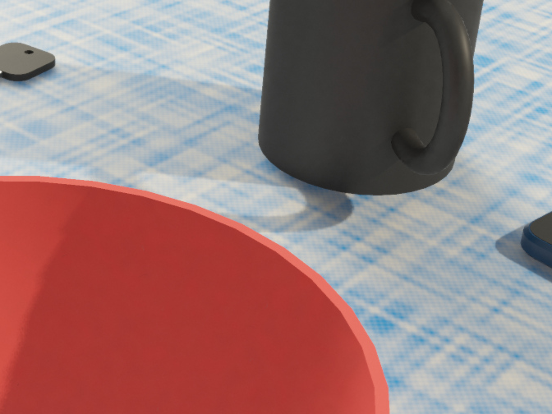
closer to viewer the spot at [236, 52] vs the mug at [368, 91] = mug at [368, 91]
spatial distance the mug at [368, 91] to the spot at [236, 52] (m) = 0.133
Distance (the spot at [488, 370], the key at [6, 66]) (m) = 0.248
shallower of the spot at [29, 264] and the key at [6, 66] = spot at [29, 264]
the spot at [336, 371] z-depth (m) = 0.287
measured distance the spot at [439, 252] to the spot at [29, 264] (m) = 0.152
